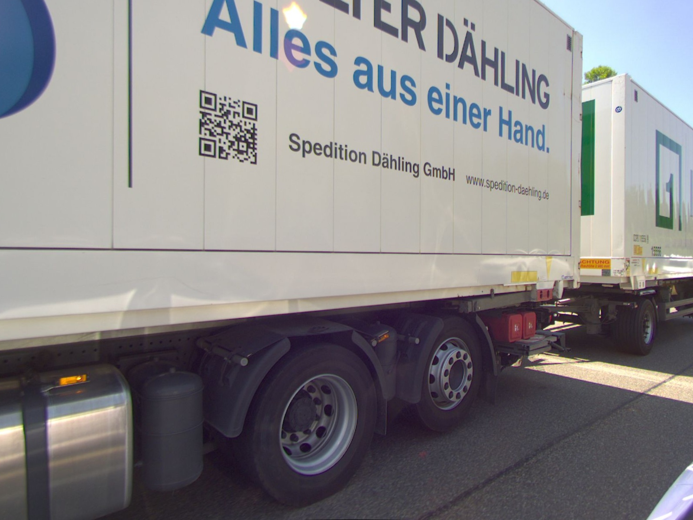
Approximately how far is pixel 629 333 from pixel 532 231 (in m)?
3.79

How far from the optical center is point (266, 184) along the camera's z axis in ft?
7.77

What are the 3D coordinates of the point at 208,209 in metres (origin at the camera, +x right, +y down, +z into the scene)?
(-0.69, -0.25, 2.17)

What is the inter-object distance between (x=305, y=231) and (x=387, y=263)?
28.1 inches

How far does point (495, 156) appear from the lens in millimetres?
3818

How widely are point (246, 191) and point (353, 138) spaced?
0.84 m

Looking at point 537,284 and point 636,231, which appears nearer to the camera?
point 537,284

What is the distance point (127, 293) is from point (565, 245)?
433cm

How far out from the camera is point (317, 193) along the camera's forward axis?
2.61m

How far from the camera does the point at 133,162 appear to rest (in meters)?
1.96

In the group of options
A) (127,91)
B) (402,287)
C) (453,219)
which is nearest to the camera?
(127,91)

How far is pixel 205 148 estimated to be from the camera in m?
2.19

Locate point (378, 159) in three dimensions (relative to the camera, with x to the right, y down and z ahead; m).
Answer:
(0.21, -0.64, 2.84)

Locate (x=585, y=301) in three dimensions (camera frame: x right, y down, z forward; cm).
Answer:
(391, 65, 695)

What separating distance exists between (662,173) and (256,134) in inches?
290

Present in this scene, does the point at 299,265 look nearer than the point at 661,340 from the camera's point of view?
Yes

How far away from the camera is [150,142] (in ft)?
6.61

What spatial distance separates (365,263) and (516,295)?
2.02m

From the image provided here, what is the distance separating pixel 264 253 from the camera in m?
2.38

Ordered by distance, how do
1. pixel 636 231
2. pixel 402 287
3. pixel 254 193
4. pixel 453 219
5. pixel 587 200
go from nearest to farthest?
pixel 254 193 → pixel 402 287 → pixel 453 219 → pixel 587 200 → pixel 636 231

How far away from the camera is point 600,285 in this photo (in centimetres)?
688

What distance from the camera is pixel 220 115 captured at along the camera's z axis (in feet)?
7.26

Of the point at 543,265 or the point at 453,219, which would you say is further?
the point at 543,265
